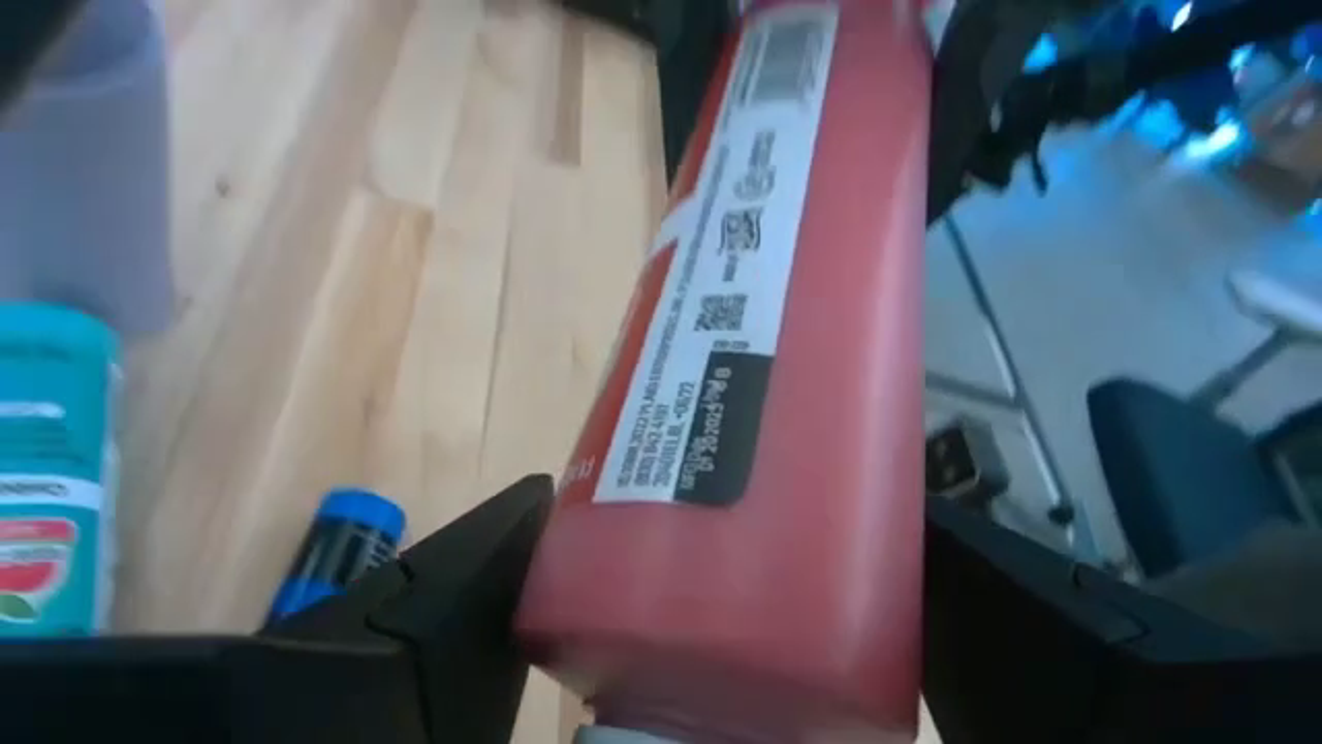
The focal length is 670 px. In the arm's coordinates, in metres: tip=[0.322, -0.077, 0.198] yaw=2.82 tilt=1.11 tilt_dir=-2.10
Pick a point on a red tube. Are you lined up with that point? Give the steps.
Red tube: at (724, 596)
Going straight down, the gripper lands at: (727, 495)
Gap right in the image ≈ -0.015 m
Gap up in the image ≈ -0.030 m
Image right, in the arm's axes = (cos(yaw), sin(yaw)) = (cos(2.82), sin(2.82)) = (-0.949, 0.316)
Image up, in the arm's axes = (-sin(yaw), cos(yaw)) = (-0.316, -0.949)
Move = gap right × image right + gap up × image up = -0.015 × (-0.949, 0.316) + (-0.030) × (-0.316, -0.949) = (0.024, 0.024) m
New position = tip + move = (0.322, -0.077) + (0.024, 0.024) = (0.346, -0.053) m
Length of the move = √(0.024² + 0.024²) = 0.034 m
Lined up (within 0.02 m)? 0.034 ≥ 0.02, so no
